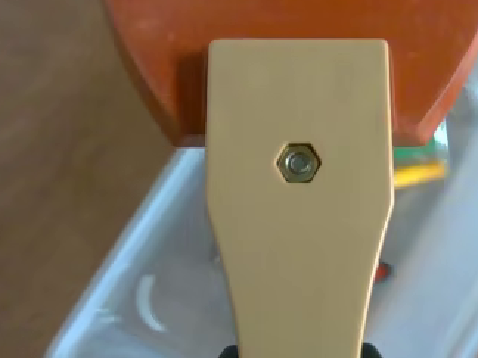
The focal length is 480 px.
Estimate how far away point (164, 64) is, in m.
0.086
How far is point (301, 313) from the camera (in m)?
0.080
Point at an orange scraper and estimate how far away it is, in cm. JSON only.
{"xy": [300, 36], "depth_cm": 8.5}
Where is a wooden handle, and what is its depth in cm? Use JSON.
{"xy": [297, 90], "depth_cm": 8.2}
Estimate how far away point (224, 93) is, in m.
0.081
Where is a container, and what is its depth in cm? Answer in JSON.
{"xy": [146, 332], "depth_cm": 32.1}
